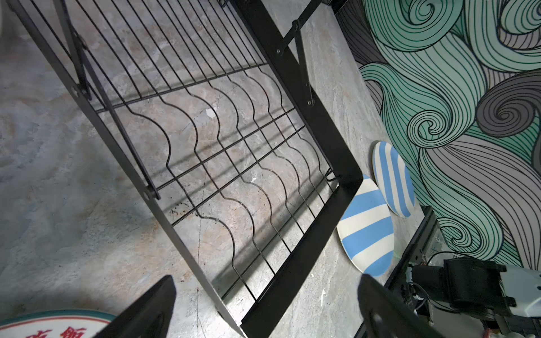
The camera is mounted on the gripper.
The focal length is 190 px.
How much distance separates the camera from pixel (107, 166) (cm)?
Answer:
roughly 19.2 centimeters
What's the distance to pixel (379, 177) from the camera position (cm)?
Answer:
roughly 48.5 centimeters
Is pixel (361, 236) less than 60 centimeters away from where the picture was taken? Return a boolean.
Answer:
true
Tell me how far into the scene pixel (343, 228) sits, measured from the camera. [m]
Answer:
roughly 0.359 meters
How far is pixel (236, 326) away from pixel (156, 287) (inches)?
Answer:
roughly 6.1 inches
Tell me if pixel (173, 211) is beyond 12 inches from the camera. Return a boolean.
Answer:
false
